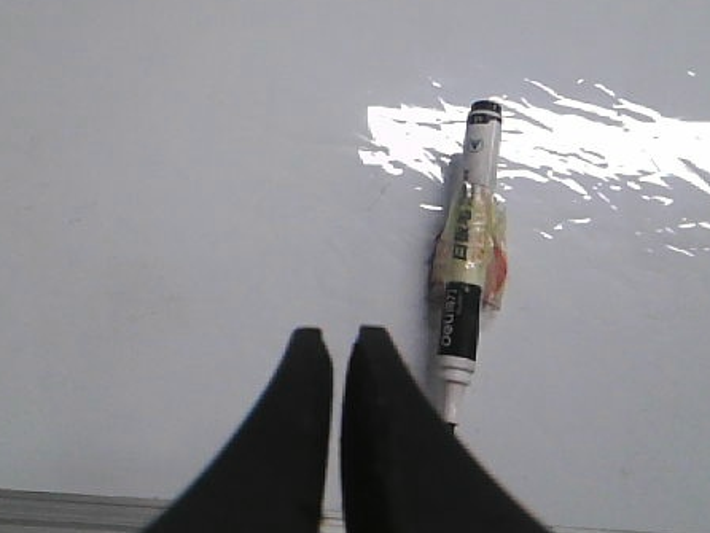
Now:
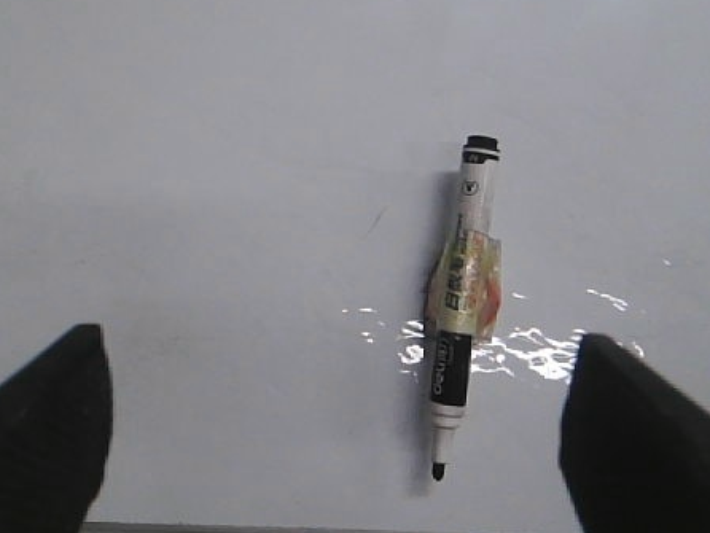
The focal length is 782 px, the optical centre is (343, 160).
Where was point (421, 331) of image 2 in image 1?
[427, 300]
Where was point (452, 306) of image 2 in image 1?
[460, 256]
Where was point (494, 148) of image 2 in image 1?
[497, 112]
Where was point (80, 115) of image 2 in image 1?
[95, 89]
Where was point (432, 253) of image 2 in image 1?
[437, 226]
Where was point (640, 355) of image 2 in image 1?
[654, 333]
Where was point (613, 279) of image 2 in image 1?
[620, 259]
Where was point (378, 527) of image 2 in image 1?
hidden
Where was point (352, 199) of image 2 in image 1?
[357, 174]
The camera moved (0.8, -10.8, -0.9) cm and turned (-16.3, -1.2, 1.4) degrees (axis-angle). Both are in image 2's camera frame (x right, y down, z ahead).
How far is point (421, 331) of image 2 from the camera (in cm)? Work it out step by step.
In image 1: (427, 300)
Lens distortion: small
Without the rotation = (427, 300) rotated by (16.3, 1.2, -1.4) degrees = (443, 74)
Parallax in y = 74 - 331 = -257 px
Pixels from centre = 74 - 160 = -86 px
Depth = (focal length × move down - pixels from centre × move ahead) / parallax = (782 × (-10.8) - (-86) × (-0.9)) / (-257) = (-8445.6 - 77.4) / (-257) = -8523 / (-257) = 33.2 cm
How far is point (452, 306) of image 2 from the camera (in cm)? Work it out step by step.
In image 1: (460, 256)
Lens distortion: small
Without the rotation = (460, 256) rotated by (16.3, 1.2, -1.4) degrees = (477, 29)
Parallax in y = 29 - 306 = -277 px
Pixels from centre = 29 - 160 = -131 px
Depth = (focal length × move down - pixels from centre × move ahead) / parallax = (782 × (-10.8) - (-131) × (-0.9)) / (-277) = (-8445.6 - 117.9) / (-277) = -8563.5 / (-277) = 30.9 cm
